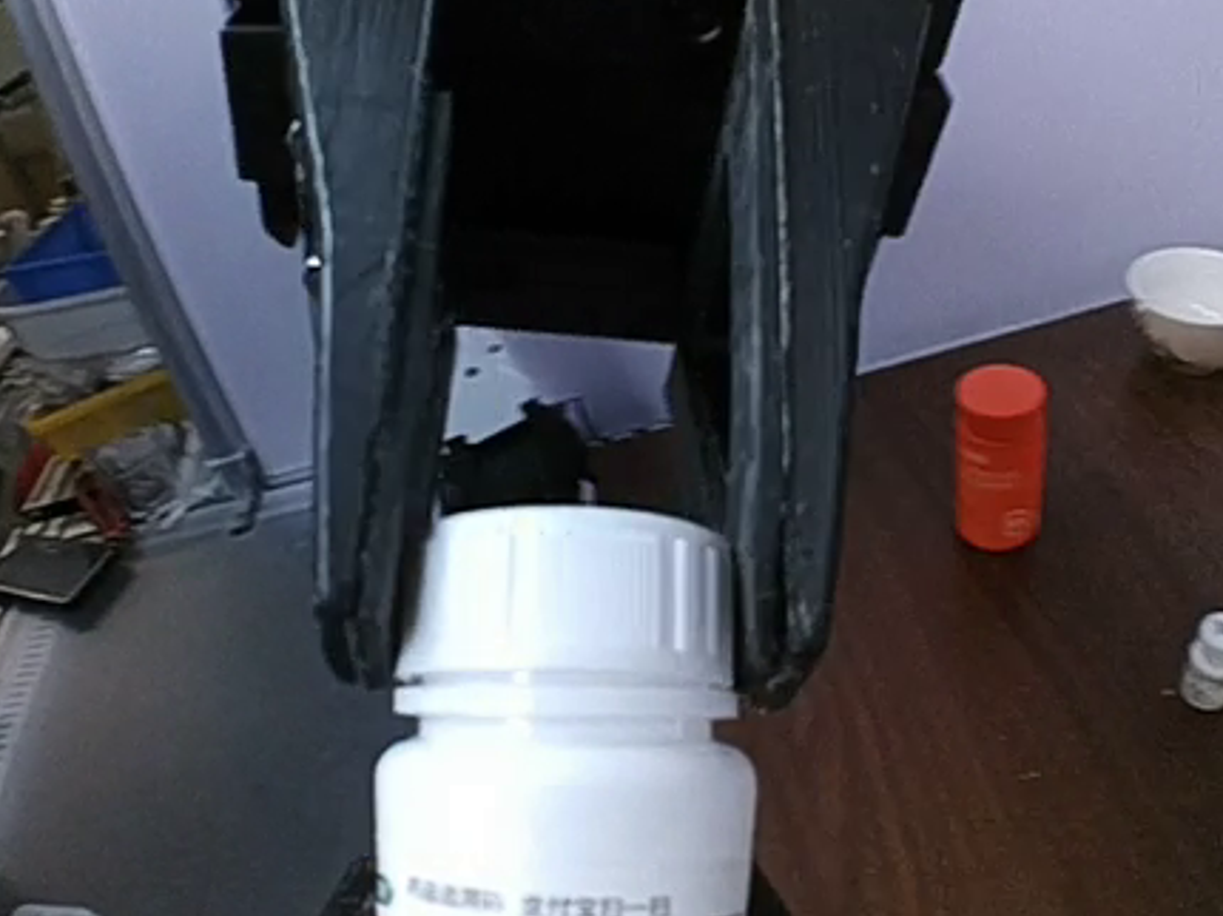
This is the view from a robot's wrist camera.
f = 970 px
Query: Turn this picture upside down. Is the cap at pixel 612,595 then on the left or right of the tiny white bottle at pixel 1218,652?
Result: right
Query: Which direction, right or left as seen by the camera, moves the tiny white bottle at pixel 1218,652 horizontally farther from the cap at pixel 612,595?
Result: right
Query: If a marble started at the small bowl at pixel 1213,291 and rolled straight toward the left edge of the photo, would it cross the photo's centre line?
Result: yes
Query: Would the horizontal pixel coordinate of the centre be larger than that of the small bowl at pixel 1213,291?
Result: no
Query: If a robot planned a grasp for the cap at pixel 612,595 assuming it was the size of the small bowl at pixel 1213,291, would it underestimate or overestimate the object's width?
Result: overestimate
